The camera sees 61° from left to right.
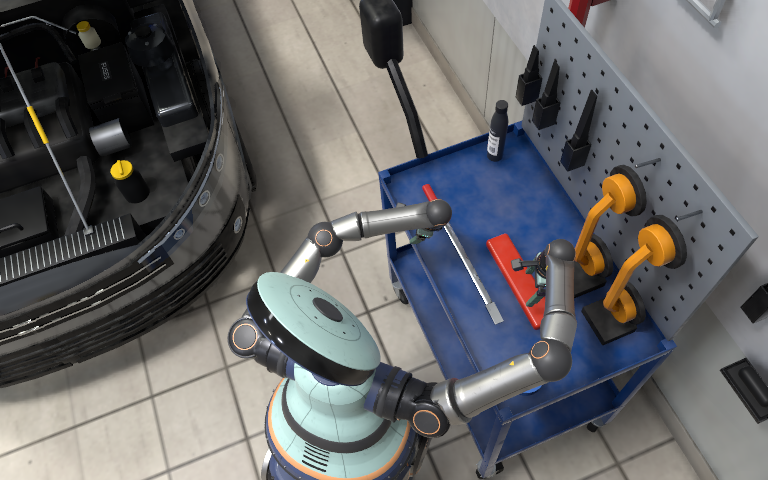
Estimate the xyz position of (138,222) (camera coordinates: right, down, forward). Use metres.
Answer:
(-0.854, -0.061, 2.283)

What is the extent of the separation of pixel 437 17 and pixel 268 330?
8.025ft

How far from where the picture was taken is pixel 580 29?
5.161 ft

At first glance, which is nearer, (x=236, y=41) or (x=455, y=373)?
(x=455, y=373)

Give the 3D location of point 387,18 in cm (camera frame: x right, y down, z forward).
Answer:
(1.0, -63.3, 187.5)

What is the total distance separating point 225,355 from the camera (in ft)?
8.708

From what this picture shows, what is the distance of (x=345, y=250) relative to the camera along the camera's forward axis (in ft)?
9.427

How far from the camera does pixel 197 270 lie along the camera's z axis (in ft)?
7.920

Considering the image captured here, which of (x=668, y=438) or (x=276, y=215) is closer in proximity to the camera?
(x=668, y=438)

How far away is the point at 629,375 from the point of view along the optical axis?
251.7 centimetres

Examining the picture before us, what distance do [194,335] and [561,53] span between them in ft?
5.986

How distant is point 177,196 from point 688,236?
1665 mm

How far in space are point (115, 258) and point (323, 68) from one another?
1.743 meters

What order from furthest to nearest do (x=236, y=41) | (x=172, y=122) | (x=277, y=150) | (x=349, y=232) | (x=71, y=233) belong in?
(x=236, y=41)
(x=277, y=150)
(x=172, y=122)
(x=71, y=233)
(x=349, y=232)

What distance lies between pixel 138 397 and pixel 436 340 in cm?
121.3

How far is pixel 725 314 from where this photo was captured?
1.812 meters

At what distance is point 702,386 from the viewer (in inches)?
82.47

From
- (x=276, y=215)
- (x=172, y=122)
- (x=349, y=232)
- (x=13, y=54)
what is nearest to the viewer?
(x=349, y=232)

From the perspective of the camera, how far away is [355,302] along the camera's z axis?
2.742m

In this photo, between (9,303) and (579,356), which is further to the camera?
(9,303)

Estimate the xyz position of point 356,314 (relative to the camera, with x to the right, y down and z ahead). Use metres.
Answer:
(-0.114, 0.308, 2.714)

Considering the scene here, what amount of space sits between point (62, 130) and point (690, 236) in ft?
6.681

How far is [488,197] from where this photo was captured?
2.008 metres
